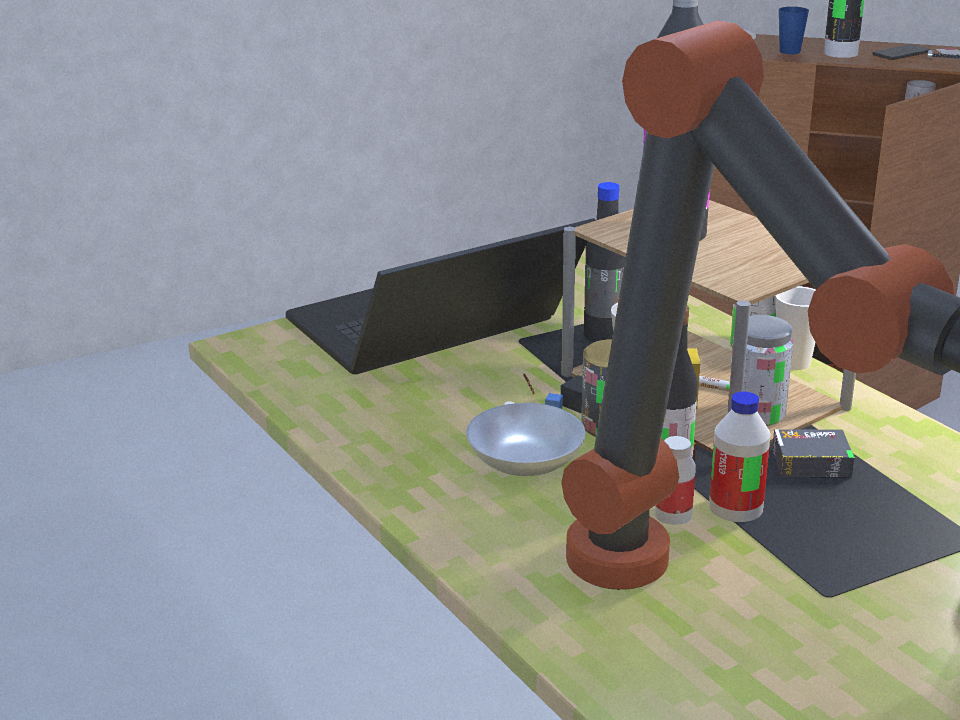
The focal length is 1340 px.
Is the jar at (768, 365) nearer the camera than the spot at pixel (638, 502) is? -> no
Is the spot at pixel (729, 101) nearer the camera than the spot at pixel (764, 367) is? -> yes
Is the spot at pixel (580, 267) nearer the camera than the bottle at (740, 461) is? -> no
